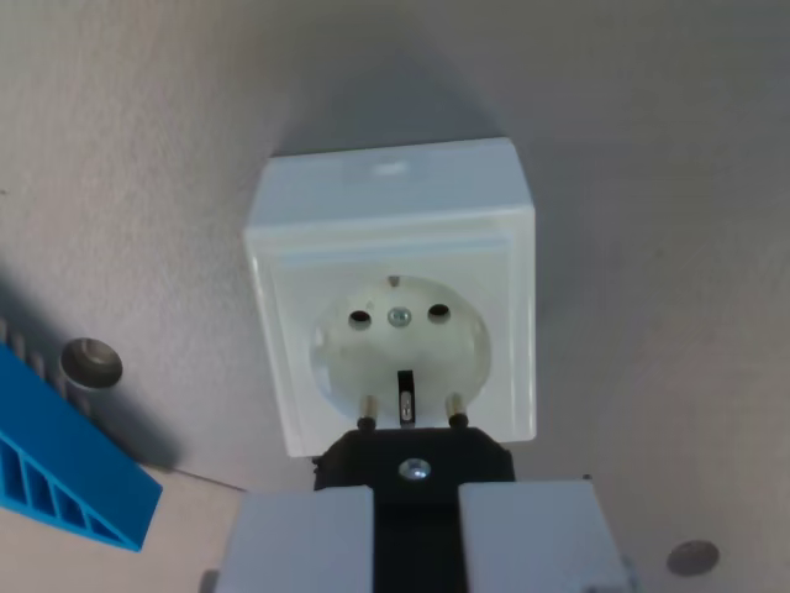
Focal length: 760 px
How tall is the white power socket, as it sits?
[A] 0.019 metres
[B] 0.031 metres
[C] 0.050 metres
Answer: [C] 0.050 metres
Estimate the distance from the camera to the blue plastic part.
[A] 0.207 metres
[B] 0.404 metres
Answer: [A] 0.207 metres
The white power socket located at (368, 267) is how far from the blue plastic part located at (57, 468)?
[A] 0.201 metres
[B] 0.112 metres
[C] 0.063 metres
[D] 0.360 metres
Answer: [B] 0.112 metres
